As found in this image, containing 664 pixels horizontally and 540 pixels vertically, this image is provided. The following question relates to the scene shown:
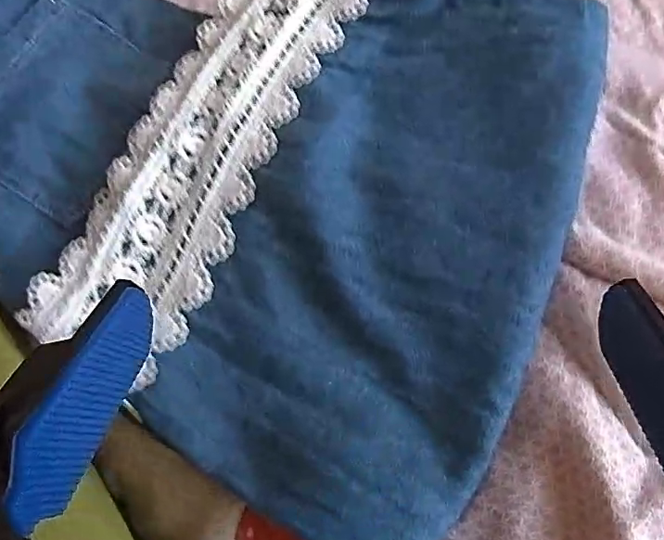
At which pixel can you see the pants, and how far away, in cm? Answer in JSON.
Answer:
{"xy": [371, 212], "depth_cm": 20.1}

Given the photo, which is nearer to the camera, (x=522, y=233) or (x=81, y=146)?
(x=522, y=233)

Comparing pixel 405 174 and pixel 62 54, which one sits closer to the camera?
pixel 405 174

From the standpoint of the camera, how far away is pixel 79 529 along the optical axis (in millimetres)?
175

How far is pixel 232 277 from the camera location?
0.20 metres

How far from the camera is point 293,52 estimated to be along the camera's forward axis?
0.22 metres

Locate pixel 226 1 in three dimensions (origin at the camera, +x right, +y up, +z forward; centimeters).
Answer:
(-5.0, 12.0, 23.8)

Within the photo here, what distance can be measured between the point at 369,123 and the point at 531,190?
0.219 ft

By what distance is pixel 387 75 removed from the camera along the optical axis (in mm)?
219

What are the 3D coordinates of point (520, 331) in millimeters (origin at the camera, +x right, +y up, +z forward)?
(58, -21, 172)

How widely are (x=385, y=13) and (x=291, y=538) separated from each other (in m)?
0.21

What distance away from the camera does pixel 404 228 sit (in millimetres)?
195

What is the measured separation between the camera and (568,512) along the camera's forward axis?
0.15m

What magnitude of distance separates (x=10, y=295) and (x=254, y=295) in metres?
0.12

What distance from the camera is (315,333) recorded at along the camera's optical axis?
19.2 centimetres

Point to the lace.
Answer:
(205, 136)

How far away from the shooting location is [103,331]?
10.0 cm

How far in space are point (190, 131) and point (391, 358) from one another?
11.9cm

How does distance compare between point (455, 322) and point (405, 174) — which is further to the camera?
point (405, 174)
